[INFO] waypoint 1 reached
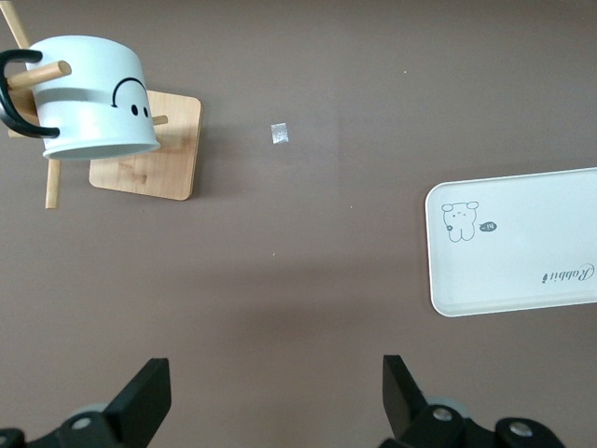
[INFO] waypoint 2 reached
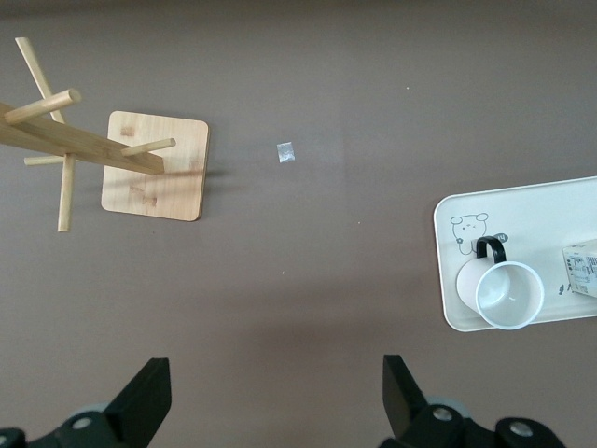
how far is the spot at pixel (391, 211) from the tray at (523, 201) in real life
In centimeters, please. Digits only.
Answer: 20.8
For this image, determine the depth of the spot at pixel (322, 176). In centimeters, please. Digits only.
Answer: 57.5
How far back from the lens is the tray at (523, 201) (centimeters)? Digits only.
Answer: 56.7
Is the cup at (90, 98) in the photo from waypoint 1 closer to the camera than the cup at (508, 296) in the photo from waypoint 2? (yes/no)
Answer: yes
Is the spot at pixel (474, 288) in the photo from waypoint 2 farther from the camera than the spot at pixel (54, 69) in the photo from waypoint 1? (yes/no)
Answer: yes
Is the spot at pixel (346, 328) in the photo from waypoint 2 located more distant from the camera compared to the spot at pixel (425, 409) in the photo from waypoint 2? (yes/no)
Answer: yes
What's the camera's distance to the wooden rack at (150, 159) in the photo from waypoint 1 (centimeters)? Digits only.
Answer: 56.6
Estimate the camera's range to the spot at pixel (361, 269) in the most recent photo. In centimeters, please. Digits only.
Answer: 58.1
